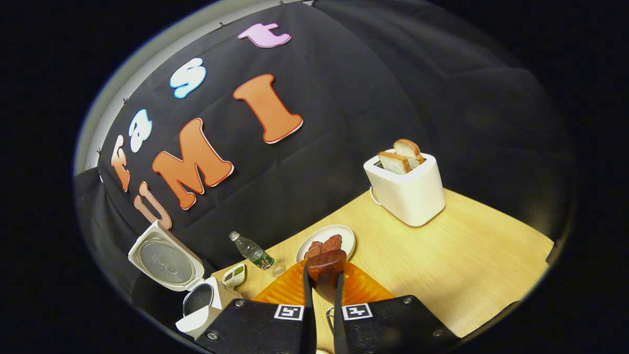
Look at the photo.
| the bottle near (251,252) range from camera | 415 mm. |
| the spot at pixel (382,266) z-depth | 298 mm. |
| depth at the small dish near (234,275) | 544 mm. |
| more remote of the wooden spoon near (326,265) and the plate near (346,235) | The plate. |
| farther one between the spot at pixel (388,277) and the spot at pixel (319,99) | The spot at pixel (319,99). |
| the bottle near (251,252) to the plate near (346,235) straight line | 284 mm. |
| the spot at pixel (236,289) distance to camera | 459 mm. |
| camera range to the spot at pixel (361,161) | 654 mm. |
